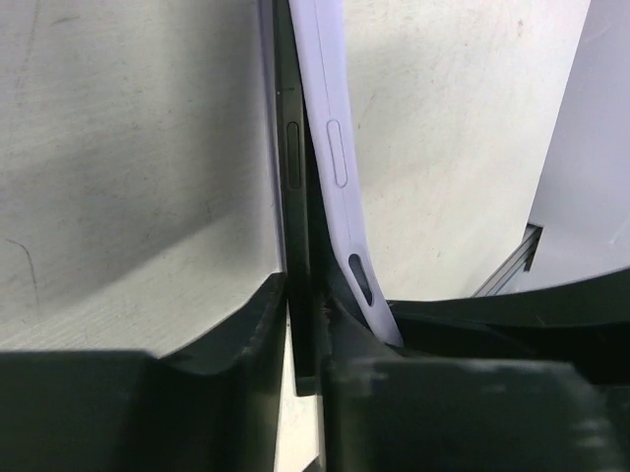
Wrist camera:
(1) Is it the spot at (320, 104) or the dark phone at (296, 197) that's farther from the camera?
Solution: The dark phone at (296, 197)
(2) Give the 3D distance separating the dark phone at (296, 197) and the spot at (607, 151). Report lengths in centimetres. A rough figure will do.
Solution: 56 centimeters
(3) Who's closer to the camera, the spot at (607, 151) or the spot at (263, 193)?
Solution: The spot at (263, 193)
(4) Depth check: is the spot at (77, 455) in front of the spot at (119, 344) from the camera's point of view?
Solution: Yes
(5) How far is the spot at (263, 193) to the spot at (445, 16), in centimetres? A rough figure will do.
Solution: 17 centimeters
